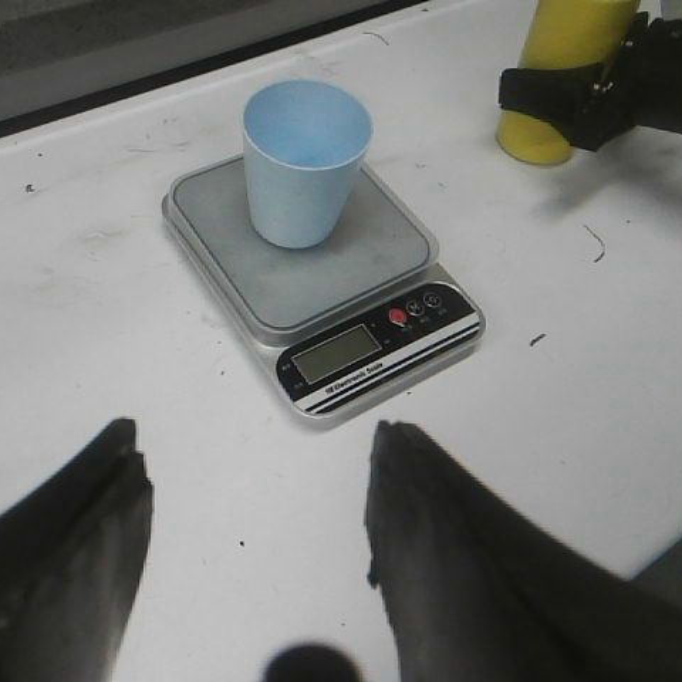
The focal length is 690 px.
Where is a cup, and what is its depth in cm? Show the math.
Location: (306, 128)
Edge pixels: (307, 80), (307, 246)
Size in the image = 246 − 80 = 166 px
True size ≈ 9.9 cm
Distance = focal length × true size ÷ size in the image = 690 × 9.9 ÷ 166 = 41.2 cm
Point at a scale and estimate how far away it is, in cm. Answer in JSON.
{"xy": [350, 318], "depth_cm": 43.6}
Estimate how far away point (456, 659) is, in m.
0.085
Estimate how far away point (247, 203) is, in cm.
46.5
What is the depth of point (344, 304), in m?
0.429
